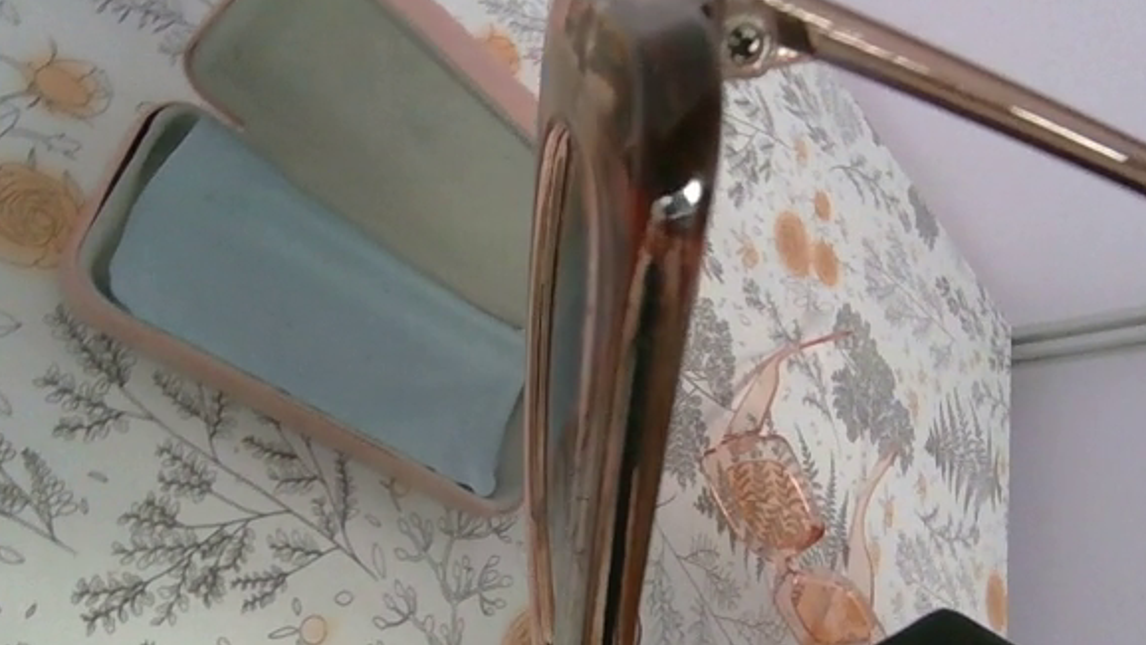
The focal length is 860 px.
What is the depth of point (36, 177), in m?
0.221
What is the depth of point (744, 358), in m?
0.455
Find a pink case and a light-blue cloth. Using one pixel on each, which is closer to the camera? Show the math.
Pink case: at (464, 54), depth ≈ 22.1 cm
Light-blue cloth: at (242, 266), depth ≈ 25.5 cm
Compare the depths: 22.1 < 25.5
Closer: pink case
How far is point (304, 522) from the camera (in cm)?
26.3
